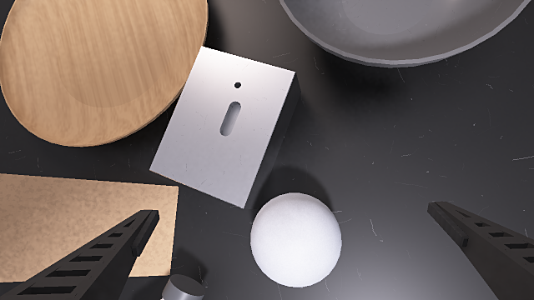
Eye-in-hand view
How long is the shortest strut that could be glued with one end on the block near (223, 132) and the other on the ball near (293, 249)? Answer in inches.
0.4

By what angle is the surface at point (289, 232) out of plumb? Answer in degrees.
81

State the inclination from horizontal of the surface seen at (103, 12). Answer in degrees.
0

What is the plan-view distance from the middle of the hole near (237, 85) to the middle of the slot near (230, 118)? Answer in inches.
1.1

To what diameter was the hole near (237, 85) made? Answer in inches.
0.2

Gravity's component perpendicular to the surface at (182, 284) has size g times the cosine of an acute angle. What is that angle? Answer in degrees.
90

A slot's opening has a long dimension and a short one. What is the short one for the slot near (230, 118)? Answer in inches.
0.4

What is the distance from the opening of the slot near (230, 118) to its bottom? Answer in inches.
0.3

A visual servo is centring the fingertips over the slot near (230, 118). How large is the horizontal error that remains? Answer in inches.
3.8

